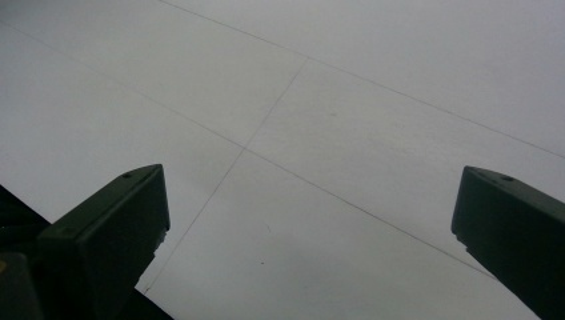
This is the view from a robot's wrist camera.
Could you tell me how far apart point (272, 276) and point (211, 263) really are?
3.8 centimetres

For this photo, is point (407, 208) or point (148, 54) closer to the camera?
point (407, 208)

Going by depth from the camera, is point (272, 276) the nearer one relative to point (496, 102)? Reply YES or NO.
YES

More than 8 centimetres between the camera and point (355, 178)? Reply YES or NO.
YES

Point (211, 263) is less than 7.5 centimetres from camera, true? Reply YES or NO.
NO

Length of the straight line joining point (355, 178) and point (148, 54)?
20.1 centimetres

